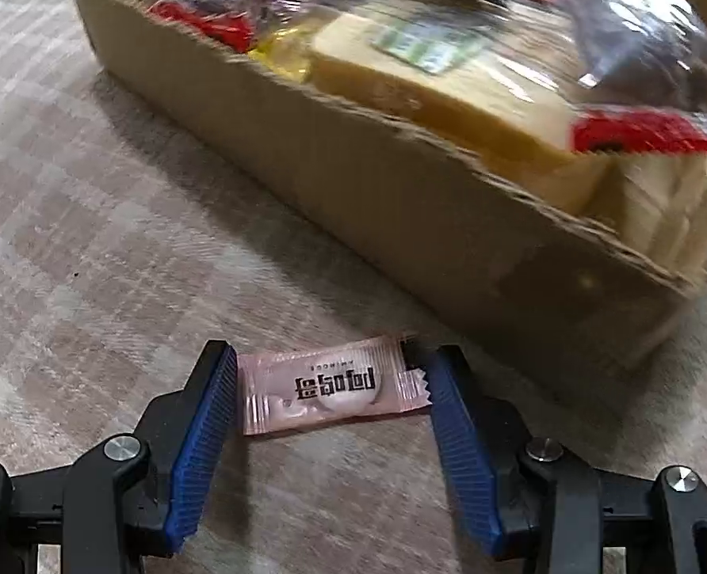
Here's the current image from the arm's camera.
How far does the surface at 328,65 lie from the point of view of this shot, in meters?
0.144 meters
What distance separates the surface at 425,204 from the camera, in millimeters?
96 millimeters
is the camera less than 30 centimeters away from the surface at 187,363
Yes
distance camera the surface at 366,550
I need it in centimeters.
10.7 centimeters
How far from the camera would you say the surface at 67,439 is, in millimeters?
119 millimeters
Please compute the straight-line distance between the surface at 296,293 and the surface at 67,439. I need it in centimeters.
8.2 centimeters
